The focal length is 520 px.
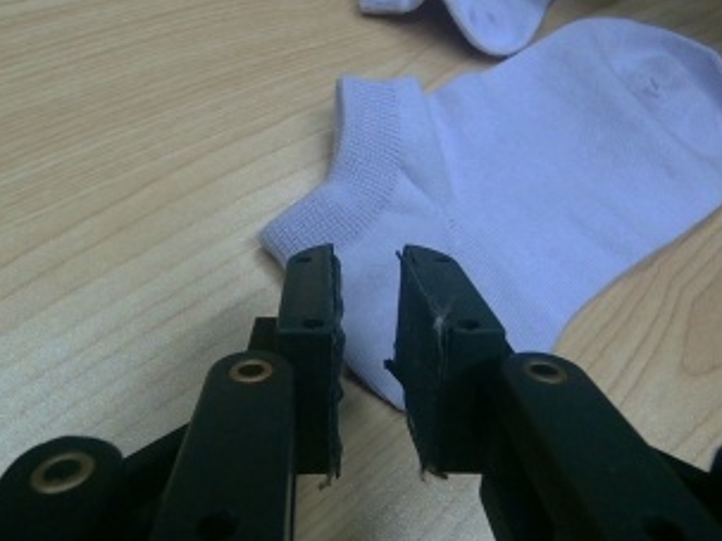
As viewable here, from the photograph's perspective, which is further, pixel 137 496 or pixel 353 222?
pixel 353 222

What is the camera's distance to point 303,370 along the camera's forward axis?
7.5cm

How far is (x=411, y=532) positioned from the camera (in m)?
0.107

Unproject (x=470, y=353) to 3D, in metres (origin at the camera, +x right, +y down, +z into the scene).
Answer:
(0.015, 0.012, 0.074)

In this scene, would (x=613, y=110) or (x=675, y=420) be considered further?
(x=613, y=110)

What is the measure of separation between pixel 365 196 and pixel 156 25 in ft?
0.318

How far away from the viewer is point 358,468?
112 millimetres

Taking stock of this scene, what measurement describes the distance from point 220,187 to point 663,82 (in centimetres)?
16.6

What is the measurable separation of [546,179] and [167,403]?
0.126m

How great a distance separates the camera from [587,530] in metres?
0.050

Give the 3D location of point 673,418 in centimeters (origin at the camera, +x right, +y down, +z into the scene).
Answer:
(7.7, 3.7, 13.5)

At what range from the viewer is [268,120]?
156 mm

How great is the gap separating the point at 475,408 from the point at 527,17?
17.8cm

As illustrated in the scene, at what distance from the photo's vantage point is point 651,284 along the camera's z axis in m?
0.155

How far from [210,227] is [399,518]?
3.25 inches

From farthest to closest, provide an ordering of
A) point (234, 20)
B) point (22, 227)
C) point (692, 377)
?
1. point (234, 20)
2. point (692, 377)
3. point (22, 227)

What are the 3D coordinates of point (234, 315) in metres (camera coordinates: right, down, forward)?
(-0.031, 0.011, 0.122)

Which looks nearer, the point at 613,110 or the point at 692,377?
the point at 692,377

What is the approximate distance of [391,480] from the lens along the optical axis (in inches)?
4.40

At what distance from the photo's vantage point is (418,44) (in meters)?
0.189

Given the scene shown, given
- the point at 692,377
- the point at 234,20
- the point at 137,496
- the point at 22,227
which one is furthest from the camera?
the point at 234,20

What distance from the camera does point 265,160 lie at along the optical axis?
0.485 ft

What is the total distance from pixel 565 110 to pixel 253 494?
0.170 m
